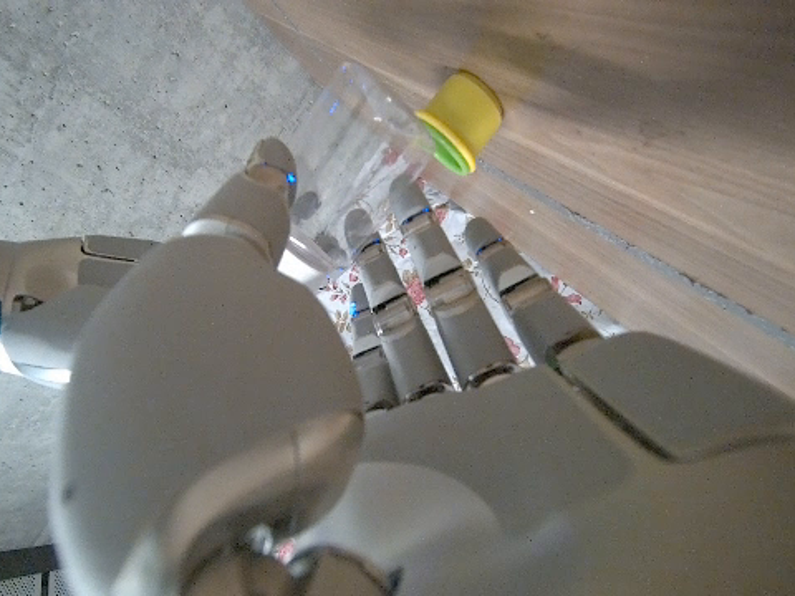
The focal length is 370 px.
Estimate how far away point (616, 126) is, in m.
0.16
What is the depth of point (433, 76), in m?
0.27
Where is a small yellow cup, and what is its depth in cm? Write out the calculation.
Position in the image: (459, 121)
Edge pixels: (435, 96), (485, 144)
Span in the image = sqrt((485 - 435)^2 + (144 - 96)^2) = 69 px
Actual span: about 4.2 cm
Distance = focal length * actual span / span in the image = 370 * 4.2 / 69 = 22.5 cm
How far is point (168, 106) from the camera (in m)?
0.68
